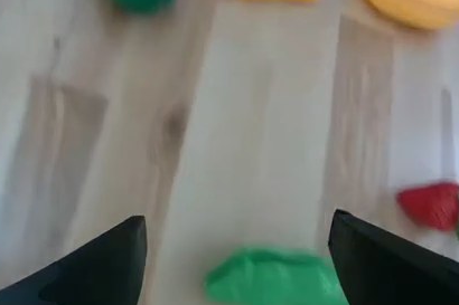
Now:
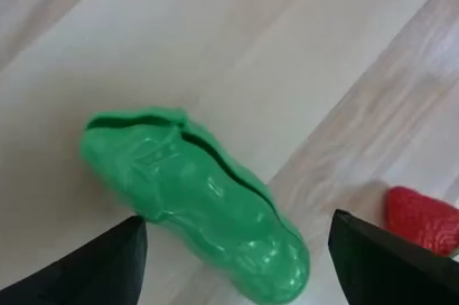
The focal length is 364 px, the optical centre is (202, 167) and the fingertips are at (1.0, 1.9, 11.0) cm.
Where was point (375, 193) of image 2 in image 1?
[390, 201]
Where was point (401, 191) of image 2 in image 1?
[406, 192]
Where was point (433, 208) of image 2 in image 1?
[430, 190]
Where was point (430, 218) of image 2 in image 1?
[433, 200]
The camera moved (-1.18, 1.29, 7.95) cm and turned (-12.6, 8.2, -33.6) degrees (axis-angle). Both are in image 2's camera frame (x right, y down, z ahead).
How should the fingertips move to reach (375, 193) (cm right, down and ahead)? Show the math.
Match in image 1: (390, 201)
Lens distortion: small
With the camera's turn undone = (390, 201) rotated by (12.6, -8.2, 33.6) degrees = (303, 202)
Disparity in x = 303 - 375 = -72 px
Pixels from centre = 303 - 202 = 101 px
Depth = (focal length * move right - pixels from centre * move ahead) / disparity = (364 * (-1.18) - 101 * 7.95) / (-72) = (-429.52 - 802.95) / (-72) = -1232.47 / (-72) = 17.1 cm
Right of the camera = (x - centre x) * depth / focal length = (375 - 202) * 17.1 / 364 = 8.1 cm
Down from the camera = (y - centre y) * depth / focal length = (193 - 167) * 17.1 / 364 = 1.2 cm
From the fingertips = (right, down, depth) - fingertips = (8.1, 1.2, 17.1) - (1.0, 1.9, 11.0) = (7.1, -0.7, 6.1) cm
Between the fingers? no
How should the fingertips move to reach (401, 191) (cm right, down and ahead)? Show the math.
Match in image 1: (406, 192)
Lens distortion: small
With the camera's turn undone = (406, 192) rotated by (12.6, -8.2, 33.6) degrees = (320, 203)
Disparity in x = 320 - 401 = -81 px
Pixels from centre = 320 - 202 = 118 px
Depth = (focal length * move right - pixels from centre * move ahead) / disparity = (364 * (-1.18) - 118 * 7.95) / (-81) = (-429.52 - 938.1) / (-81) = -1367.62 / (-81) = 16.9 cm
Right of the camera = (x - centre x) * depth / focal length = (401 - 202) * 16.9 / 364 = 9.2 cm
Down from the camera = (y - centre y) * depth / focal length = (191 - 167) * 16.9 / 364 = 1.1 cm
From the fingertips = (right, down, depth) - fingertips = (9.2, 1.1, 16.9) - (1.0, 1.9, 11.0) = (8.2, -0.8, 5.9) cm
Between the fingers? no
